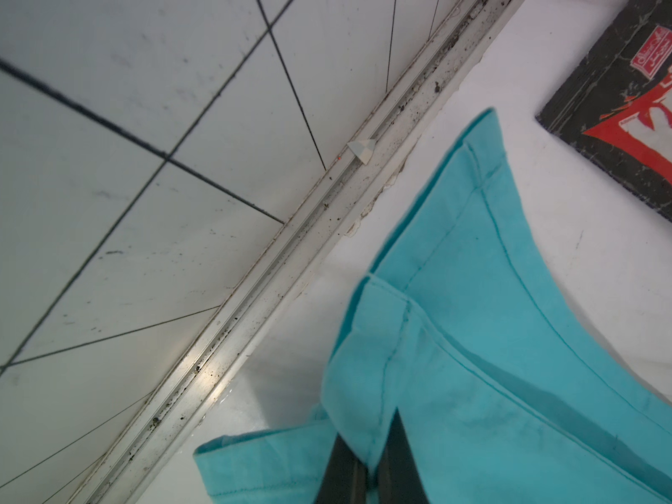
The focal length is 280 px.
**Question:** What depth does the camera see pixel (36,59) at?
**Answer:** 65 millimetres.

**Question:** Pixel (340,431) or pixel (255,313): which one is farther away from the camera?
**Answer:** Looks like pixel (255,313).

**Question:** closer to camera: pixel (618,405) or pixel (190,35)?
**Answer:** Pixel (190,35) is in front.

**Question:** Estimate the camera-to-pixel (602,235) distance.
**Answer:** 172 millimetres from the camera.

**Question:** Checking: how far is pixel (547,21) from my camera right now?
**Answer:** Maybe 183 millimetres.

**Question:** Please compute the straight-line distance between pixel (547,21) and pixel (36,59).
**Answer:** Around 266 millimetres.

